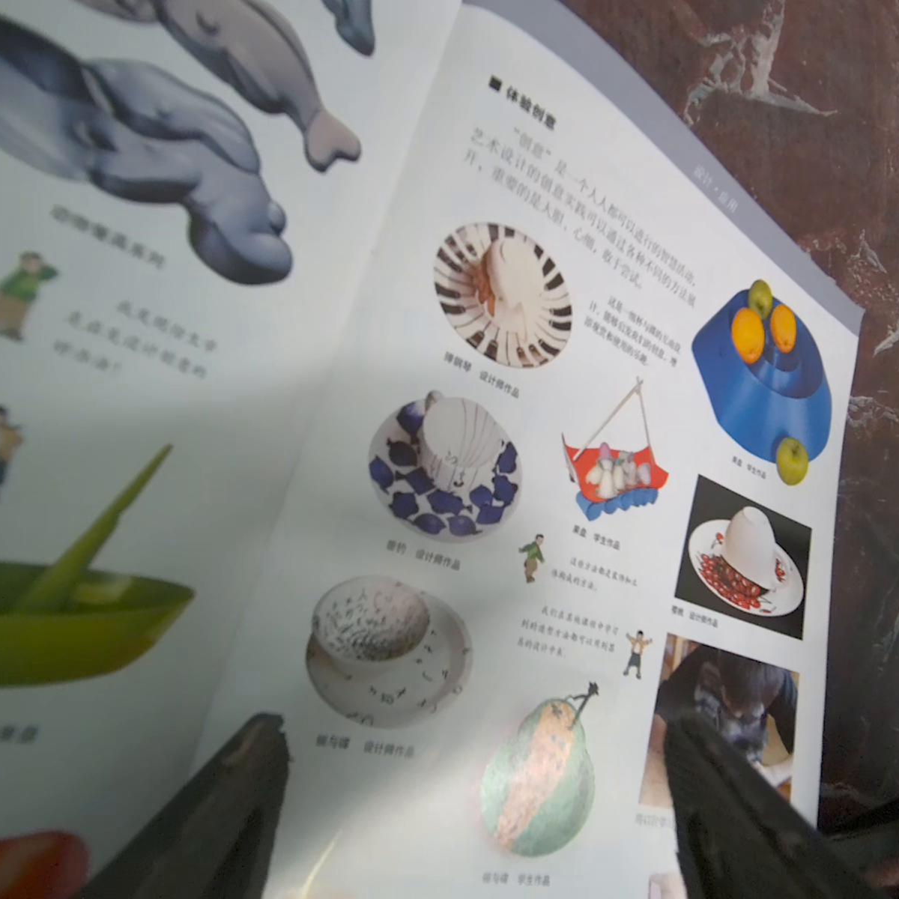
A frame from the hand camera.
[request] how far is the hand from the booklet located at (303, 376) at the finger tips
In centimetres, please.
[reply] 7.4 cm
